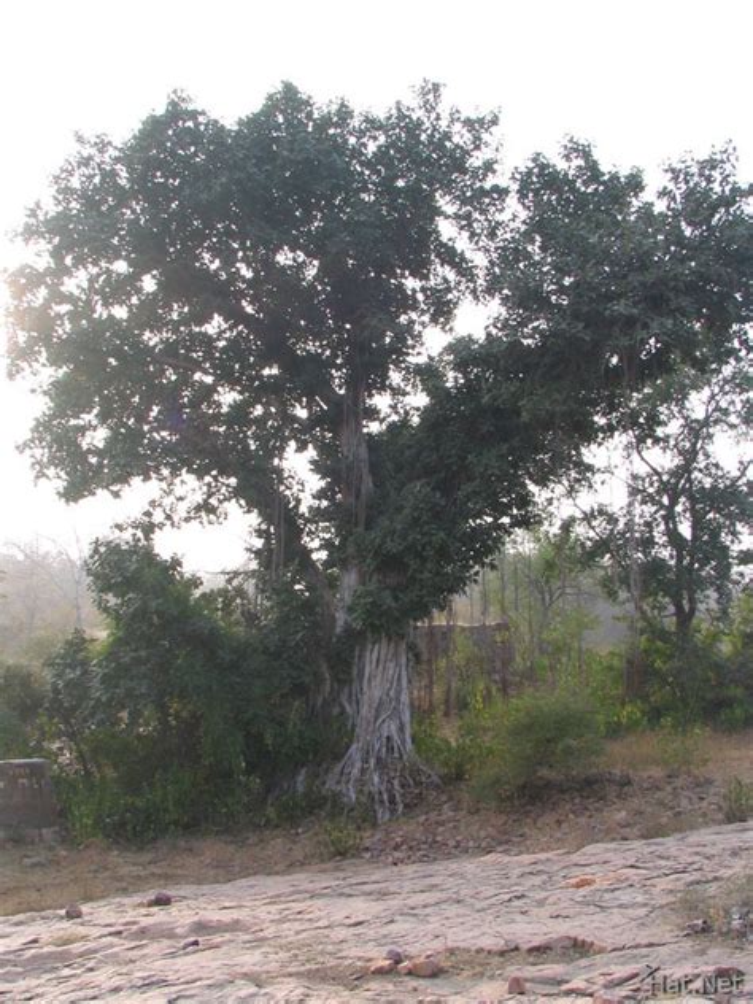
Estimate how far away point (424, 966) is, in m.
4.977
